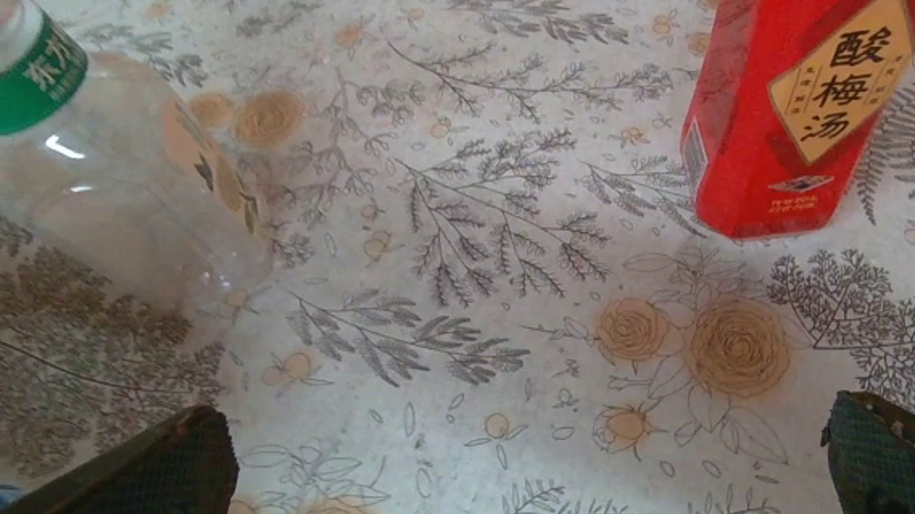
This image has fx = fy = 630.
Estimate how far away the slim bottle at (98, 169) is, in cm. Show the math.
True size ≈ 6.9 cm
Edges: (49, 242), (162, 77)
Apparent size = √((162 − 49)² + (242 − 77)²) = 200 px
Depth = focal length × true size ÷ apparent size = 630 × 6.9 ÷ 200 = 21.7 cm
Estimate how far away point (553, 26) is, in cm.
34.5
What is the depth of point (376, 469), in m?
0.237
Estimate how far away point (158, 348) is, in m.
0.273
